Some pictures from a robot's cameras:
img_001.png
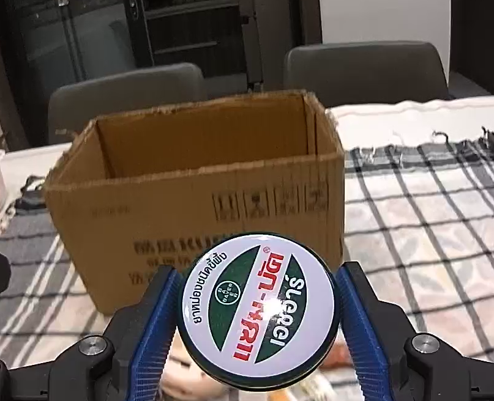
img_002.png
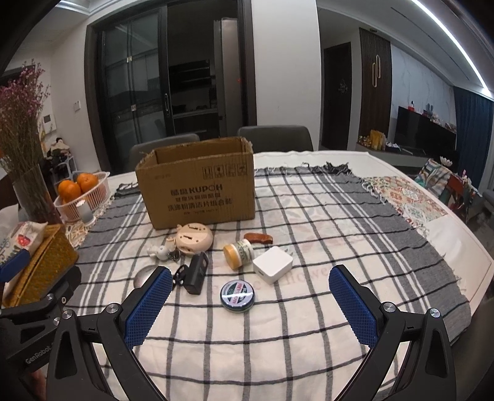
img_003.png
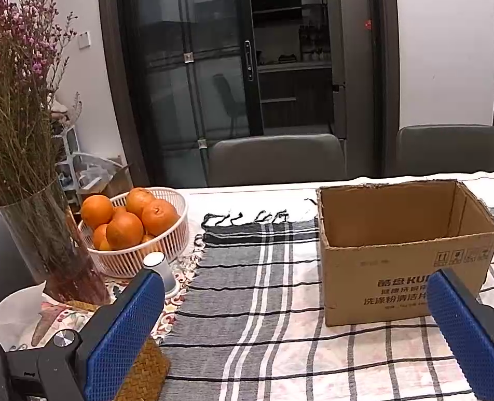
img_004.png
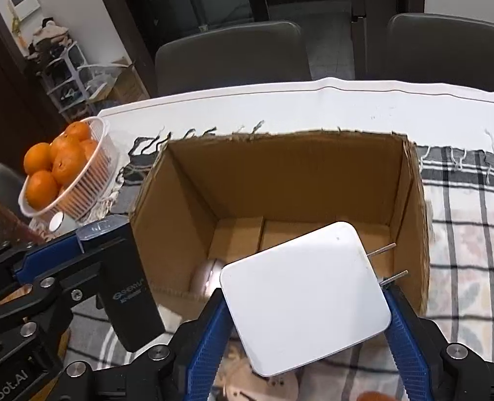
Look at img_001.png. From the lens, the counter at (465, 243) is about 36.2 cm away.
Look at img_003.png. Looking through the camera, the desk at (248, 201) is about 78.7 cm away.
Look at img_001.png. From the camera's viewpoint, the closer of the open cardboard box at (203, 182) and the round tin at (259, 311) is the round tin.
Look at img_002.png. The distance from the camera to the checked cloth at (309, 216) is 42.1 cm.
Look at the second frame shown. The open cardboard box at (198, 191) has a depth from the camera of 35.4 cm.
